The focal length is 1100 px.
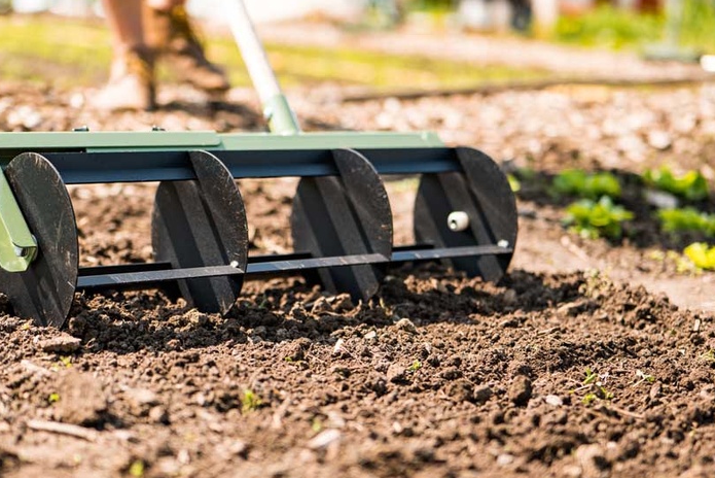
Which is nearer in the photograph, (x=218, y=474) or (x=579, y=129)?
(x=218, y=474)

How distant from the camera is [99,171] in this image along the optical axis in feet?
9.40

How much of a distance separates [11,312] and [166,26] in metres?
2.83

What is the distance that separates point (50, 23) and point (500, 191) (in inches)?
444

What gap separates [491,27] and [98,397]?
60.9 ft

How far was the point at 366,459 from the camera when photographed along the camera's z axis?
214 centimetres

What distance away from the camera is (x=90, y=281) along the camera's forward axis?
2766 millimetres

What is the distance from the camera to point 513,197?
133 inches

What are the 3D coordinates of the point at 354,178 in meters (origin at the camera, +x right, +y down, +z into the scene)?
(-0.01, -0.18, 3.23)

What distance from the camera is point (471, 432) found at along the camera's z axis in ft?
7.63

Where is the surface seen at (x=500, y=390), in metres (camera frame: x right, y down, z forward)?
(0.34, 0.36, 2.60)

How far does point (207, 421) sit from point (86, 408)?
0.83 ft

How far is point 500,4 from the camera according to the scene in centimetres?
2072

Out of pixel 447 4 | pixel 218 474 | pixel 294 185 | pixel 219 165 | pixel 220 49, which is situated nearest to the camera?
pixel 218 474

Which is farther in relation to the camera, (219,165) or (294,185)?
(294,185)

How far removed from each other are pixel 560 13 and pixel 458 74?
896 centimetres

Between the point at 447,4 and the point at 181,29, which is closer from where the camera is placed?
the point at 181,29

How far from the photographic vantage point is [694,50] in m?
10.9

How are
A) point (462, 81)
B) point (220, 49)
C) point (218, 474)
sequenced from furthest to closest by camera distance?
point (220, 49)
point (462, 81)
point (218, 474)

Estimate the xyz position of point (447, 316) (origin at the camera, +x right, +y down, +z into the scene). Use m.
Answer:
(0.26, 0.23, 3.20)

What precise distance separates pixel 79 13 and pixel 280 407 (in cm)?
1734

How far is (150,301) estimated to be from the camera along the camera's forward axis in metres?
3.11

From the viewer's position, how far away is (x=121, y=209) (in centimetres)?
407
